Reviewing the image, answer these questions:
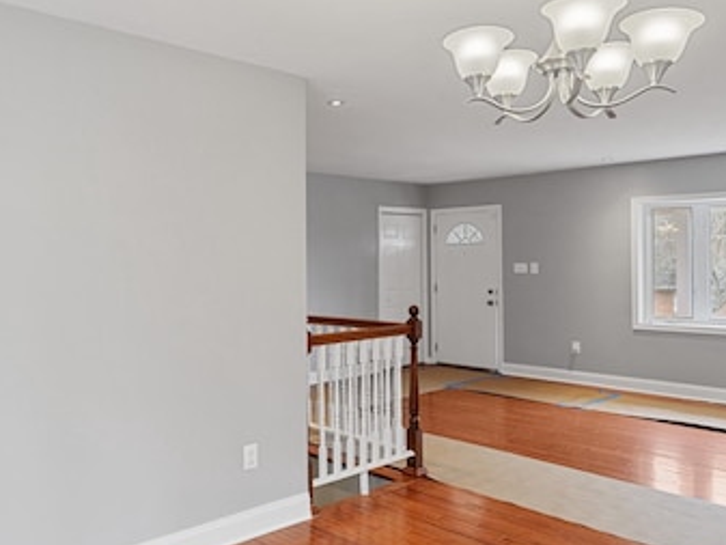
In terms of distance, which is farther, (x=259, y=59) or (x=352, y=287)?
(x=352, y=287)

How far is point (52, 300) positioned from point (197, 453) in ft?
3.35

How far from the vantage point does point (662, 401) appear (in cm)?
698

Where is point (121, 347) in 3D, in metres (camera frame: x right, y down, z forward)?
(-1.04, 0.32, 2.78)

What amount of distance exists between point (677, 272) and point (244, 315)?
5411mm

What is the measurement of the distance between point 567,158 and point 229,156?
14.9 feet

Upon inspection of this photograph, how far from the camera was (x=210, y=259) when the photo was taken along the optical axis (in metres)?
3.15

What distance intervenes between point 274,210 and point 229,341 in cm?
73

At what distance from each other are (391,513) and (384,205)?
512 cm

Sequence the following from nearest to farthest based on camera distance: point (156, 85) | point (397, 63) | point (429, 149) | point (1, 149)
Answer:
point (1, 149) < point (156, 85) < point (397, 63) < point (429, 149)

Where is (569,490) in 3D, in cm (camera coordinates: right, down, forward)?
(119, 129, 428)

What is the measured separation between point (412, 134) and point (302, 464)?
9.37 ft

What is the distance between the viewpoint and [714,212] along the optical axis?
709 cm

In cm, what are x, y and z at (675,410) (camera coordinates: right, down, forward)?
(273, 123, 659)

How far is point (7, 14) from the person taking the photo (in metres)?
2.40

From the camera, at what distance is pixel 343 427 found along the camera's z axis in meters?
4.18

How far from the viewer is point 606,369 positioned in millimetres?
7609

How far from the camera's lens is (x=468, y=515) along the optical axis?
3.77m

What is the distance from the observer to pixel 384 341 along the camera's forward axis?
4.24 metres

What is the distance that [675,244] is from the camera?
24.0 feet

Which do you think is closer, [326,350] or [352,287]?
[326,350]

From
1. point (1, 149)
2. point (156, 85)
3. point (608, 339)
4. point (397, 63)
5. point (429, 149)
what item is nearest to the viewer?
point (1, 149)

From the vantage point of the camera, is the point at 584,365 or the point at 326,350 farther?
the point at 584,365
